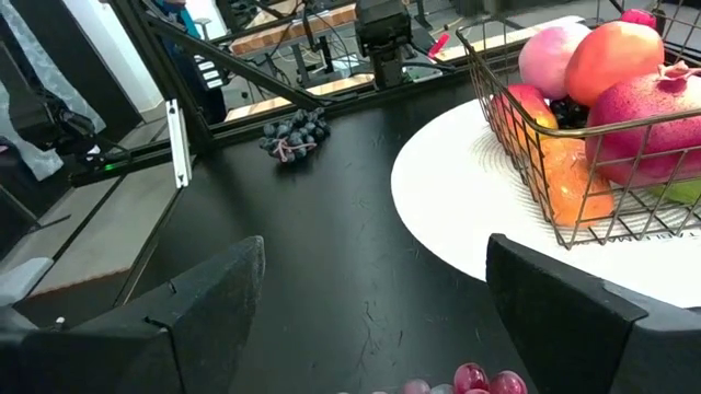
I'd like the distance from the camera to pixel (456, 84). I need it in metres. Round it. 0.59 metres
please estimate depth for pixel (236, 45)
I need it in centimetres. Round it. 147 centimetres
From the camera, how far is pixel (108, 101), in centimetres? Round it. 325 centimetres
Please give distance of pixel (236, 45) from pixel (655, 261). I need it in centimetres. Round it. 155 centimetres
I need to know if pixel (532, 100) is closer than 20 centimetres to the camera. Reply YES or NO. NO
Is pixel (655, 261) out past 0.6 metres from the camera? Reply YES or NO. NO
